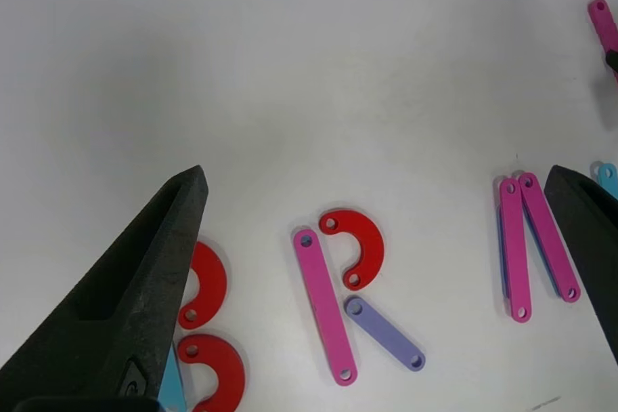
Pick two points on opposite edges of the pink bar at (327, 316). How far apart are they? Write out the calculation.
Real size ≈ 13.3 cm
Edge pixels: (302, 229), (348, 385)
Size in pixels = √((348 − 302)² + (385 − 229)²) = 163 px
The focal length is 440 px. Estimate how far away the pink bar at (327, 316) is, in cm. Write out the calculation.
Distance = focal length × real size ÷ size in pixels = 440 × 13.3 ÷ 163 = 35.9 cm
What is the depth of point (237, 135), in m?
0.355
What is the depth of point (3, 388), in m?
0.066
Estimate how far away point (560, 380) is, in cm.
41.1
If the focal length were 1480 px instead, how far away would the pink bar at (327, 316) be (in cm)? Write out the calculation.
Distance = focal length × real size ÷ size in pixels = 1480 × 13.3 ÷ 163 = 120.8 cm
